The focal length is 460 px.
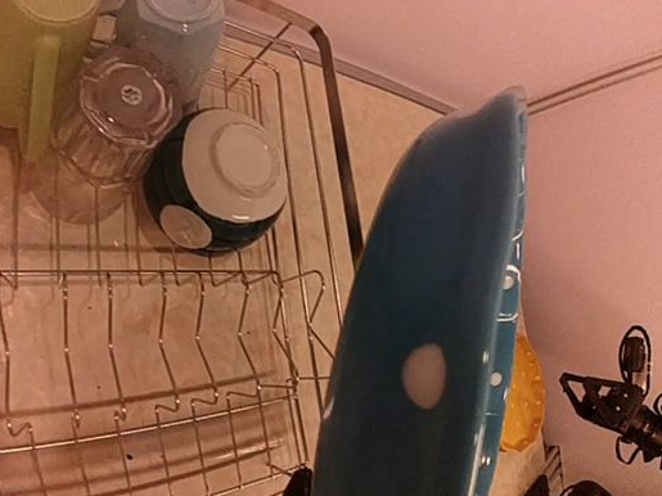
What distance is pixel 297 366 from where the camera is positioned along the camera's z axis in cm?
41.7

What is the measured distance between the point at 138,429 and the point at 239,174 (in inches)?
7.86

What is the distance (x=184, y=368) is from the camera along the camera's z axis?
33.7cm

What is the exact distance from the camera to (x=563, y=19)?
540 millimetres

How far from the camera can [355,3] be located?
46.8 centimetres

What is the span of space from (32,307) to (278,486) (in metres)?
0.253

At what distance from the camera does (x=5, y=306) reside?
25.0 cm

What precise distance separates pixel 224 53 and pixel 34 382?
14.06 inches

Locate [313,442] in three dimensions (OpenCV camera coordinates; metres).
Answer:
(-0.019, 0.185, 0.406)

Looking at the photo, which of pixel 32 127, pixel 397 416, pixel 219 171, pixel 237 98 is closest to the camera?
pixel 397 416

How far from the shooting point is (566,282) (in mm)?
840

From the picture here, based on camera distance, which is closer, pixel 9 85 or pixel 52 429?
pixel 9 85

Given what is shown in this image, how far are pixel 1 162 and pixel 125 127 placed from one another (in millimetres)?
130

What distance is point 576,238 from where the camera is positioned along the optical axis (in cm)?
82.5

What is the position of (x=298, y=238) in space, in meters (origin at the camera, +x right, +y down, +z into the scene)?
(-0.032, -0.010, 0.458)

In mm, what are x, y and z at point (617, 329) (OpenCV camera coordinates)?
(563, 159, 762)

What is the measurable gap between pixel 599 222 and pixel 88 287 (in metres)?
0.865

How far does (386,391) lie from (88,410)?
29.3 centimetres

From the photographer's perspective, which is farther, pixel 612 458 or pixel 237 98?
pixel 612 458

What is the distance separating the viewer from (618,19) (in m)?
0.541

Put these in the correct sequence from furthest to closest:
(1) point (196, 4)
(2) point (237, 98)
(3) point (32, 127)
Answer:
(2) point (237, 98)
(1) point (196, 4)
(3) point (32, 127)

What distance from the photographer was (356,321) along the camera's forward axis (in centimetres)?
6.7

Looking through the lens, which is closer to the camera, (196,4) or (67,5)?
(67,5)
